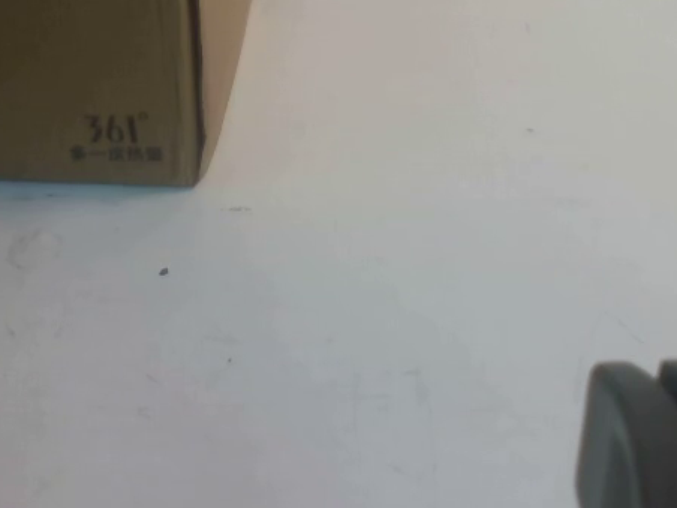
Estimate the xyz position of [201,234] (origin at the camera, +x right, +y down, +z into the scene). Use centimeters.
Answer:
(-5.5, -0.8, 36.0)

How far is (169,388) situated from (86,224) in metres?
0.10

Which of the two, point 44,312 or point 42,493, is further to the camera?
point 44,312

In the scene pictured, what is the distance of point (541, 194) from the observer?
0.39 metres

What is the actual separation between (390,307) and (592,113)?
6.99 inches

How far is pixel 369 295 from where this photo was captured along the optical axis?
13.25 inches

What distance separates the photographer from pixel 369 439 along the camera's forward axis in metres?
0.29

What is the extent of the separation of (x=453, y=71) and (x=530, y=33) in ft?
0.22

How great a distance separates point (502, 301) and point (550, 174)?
0.297ft

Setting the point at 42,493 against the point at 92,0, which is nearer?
the point at 42,493

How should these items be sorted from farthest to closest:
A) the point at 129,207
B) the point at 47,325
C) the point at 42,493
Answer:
the point at 129,207
the point at 47,325
the point at 42,493

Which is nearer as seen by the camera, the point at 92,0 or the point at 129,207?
the point at 92,0

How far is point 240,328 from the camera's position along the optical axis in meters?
0.32

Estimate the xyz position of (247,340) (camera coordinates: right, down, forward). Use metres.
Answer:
(-0.032, 0.031, 0.316)

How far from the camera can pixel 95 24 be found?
1.066 ft

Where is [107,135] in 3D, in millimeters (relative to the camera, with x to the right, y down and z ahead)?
(-93, -48, 359)

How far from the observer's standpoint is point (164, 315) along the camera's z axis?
32.3cm

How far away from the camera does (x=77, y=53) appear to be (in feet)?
1.09

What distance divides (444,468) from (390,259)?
99 millimetres

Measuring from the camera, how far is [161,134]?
0.36 meters

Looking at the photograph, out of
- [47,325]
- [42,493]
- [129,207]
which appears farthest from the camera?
[129,207]

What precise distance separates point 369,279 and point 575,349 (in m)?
0.08

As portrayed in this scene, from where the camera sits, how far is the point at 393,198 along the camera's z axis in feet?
1.26
